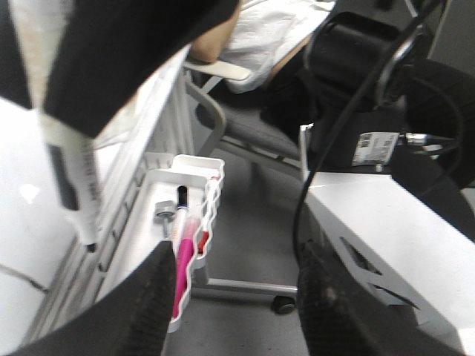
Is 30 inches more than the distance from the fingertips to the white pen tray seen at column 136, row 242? yep
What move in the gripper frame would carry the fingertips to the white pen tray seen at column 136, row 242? left 4.7 inches, down 6.9 inches and forward 11.3 inches
